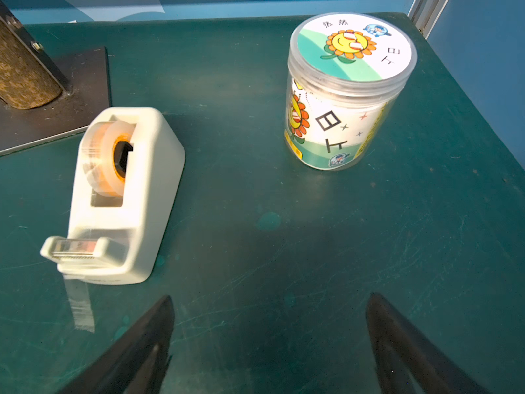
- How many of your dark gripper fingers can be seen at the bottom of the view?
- Two
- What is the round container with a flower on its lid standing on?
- It is standing on a dark green tabletop.
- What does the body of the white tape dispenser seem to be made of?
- It seems to be made of plastic.
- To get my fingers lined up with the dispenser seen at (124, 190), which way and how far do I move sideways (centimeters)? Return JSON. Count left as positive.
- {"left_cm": 10.3}
